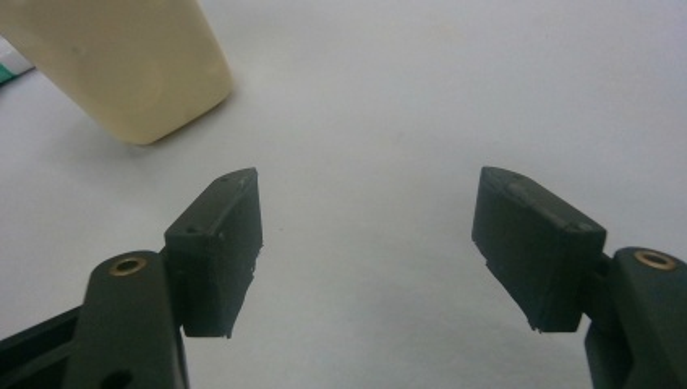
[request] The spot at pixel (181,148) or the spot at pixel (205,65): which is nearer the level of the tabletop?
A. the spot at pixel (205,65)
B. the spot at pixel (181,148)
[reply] B
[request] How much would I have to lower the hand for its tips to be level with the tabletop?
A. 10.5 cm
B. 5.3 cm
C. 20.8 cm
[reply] B
